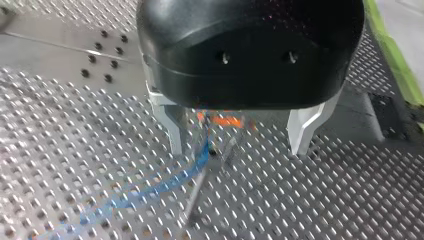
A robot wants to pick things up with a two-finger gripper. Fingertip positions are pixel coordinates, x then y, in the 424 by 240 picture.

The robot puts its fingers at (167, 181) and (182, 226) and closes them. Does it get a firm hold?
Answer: No

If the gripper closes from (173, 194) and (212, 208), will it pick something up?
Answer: Yes

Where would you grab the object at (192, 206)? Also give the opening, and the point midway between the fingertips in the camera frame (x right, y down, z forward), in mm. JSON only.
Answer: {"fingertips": [[177, 200], [207, 200]], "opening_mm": 31, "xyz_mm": [-22, 74, 305]}

